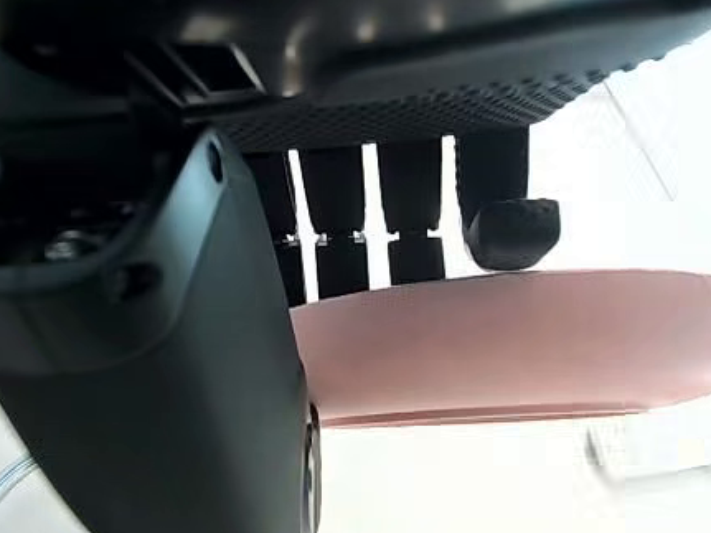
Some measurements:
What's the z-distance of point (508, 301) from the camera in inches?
3.5 inches
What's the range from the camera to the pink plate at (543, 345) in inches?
3.5 inches
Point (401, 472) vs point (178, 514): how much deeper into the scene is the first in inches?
19.6 inches
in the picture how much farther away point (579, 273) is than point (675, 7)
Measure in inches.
1.4 inches
